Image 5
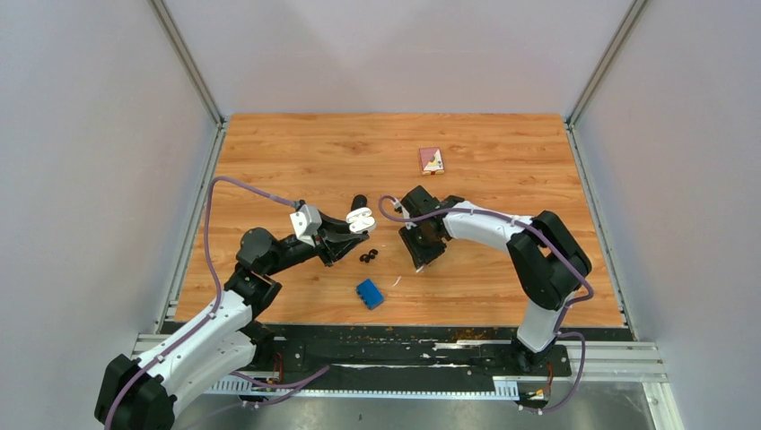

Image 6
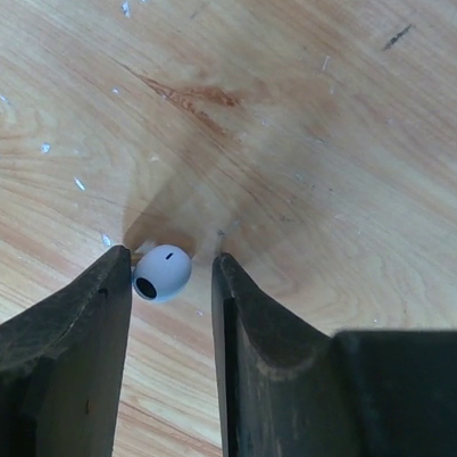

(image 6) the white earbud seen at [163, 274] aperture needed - 0.020 m
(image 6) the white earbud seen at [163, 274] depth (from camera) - 0.145 m
